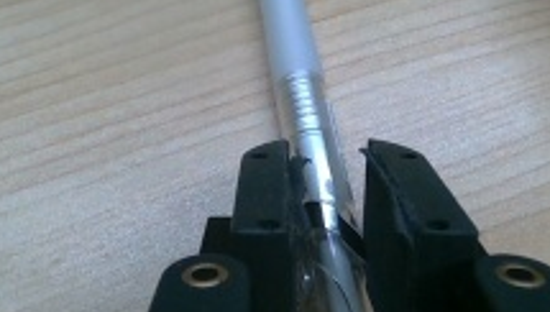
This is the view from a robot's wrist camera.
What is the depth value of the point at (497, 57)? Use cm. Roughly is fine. 14 centimeters
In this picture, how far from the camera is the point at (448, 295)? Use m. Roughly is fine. 0.08 meters
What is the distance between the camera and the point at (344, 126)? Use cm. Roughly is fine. 11 centimeters
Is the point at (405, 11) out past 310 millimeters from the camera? no
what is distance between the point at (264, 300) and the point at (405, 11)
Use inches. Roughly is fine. 4 inches
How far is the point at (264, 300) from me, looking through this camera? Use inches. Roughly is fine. 3 inches
